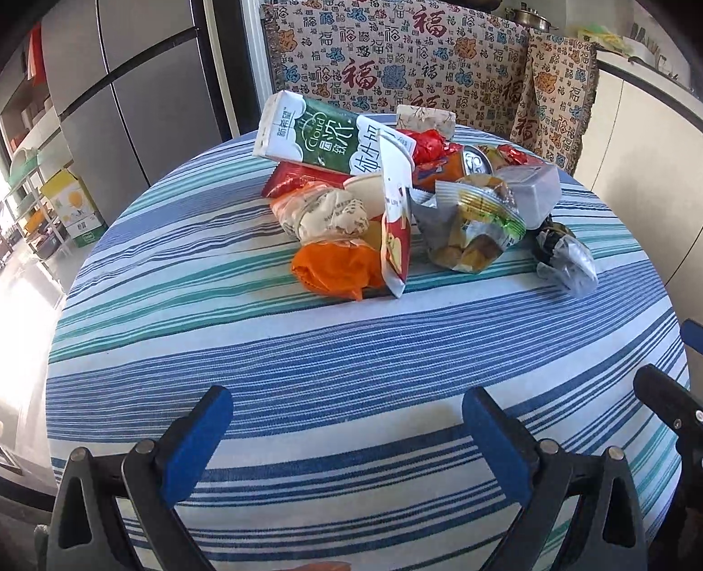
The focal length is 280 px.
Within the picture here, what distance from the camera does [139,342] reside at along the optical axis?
0.458ft

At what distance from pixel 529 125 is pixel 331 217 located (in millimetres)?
1144

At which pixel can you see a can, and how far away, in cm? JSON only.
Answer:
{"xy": [476, 162], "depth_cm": 20.2}

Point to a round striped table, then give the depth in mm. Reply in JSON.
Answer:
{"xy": [306, 377], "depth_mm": 127}

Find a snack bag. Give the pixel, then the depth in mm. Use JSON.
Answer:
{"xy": [478, 228], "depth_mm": 133}

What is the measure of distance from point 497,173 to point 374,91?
0.860 metres

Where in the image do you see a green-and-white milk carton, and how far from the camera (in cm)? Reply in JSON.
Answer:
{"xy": [315, 133], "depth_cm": 16.4}

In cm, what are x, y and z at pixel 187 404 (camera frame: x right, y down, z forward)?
(-8.5, 6.0, 11.6)

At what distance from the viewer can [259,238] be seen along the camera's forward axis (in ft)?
0.646

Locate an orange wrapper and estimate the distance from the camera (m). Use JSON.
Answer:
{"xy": [333, 268], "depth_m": 0.141}

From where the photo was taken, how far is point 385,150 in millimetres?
121

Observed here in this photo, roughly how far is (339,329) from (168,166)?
3.857 feet

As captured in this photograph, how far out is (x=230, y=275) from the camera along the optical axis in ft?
0.569

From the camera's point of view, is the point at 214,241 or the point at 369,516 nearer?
the point at 369,516

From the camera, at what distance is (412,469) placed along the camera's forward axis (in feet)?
0.315

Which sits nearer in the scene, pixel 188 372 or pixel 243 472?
pixel 243 472

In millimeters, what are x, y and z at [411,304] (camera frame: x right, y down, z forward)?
(34, 10, 154)

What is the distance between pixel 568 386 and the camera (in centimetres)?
11.3

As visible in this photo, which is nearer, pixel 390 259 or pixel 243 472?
pixel 243 472

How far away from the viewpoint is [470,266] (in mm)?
161

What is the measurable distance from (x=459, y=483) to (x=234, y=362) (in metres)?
0.124

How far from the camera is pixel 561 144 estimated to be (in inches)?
27.01

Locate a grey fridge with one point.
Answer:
[138, 83]
